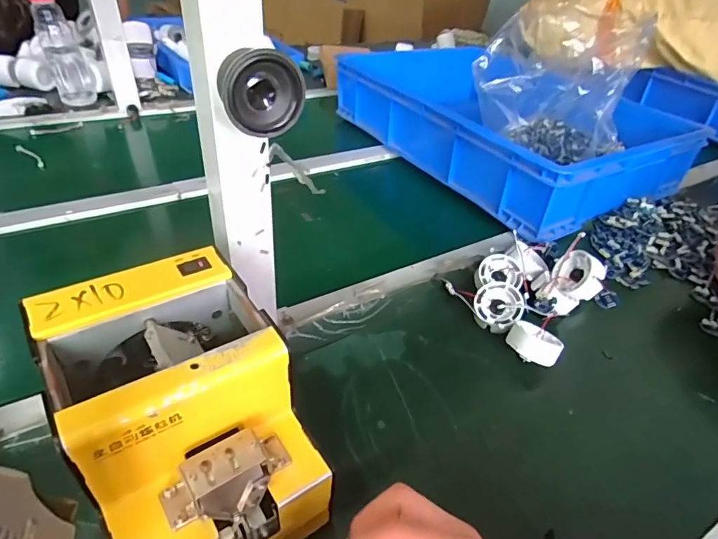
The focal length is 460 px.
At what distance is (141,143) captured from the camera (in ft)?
3.15

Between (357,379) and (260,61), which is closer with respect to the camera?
(260,61)

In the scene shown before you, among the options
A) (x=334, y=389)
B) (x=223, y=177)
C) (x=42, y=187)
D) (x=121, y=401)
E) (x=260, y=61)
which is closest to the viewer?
(x=121, y=401)

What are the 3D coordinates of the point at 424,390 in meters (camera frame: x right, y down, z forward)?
(0.066, 0.120, 0.445)

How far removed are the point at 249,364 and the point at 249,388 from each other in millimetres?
46

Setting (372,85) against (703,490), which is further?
(372,85)

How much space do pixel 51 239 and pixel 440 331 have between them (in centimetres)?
186.6

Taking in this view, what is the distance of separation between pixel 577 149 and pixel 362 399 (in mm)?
606

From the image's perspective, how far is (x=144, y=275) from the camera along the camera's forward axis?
0.32 m

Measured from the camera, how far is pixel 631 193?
0.73 meters

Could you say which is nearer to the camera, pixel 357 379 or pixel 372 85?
pixel 357 379

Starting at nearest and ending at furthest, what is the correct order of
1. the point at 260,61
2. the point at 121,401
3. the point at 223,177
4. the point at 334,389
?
the point at 121,401 → the point at 260,61 → the point at 223,177 → the point at 334,389

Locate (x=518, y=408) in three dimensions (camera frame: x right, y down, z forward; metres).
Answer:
(0.156, 0.136, 0.431)

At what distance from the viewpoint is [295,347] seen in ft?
1.55

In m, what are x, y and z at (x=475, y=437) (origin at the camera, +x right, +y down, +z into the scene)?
(0.107, 0.154, 0.408)

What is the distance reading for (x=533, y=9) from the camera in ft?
3.76

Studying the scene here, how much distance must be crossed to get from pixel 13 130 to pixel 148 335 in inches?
32.45

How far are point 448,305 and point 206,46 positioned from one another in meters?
0.36

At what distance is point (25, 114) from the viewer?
2.912 ft

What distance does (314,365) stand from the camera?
18.00 inches

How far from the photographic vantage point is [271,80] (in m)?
0.31

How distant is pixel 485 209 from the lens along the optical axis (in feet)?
2.36

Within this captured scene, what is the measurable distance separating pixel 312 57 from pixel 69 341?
1220mm
